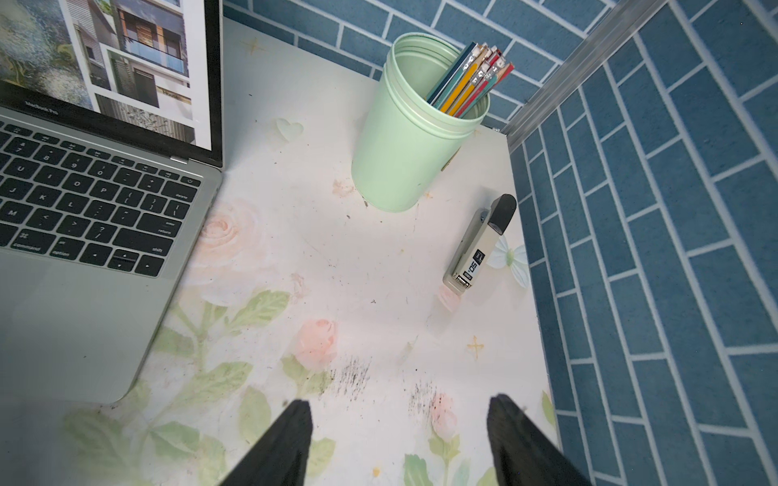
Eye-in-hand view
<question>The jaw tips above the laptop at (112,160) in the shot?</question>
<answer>No.</answer>
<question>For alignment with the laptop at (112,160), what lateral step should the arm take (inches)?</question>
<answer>Left 10.9 in.</answer>
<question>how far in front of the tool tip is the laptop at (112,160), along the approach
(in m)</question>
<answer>0.211 m.</answer>
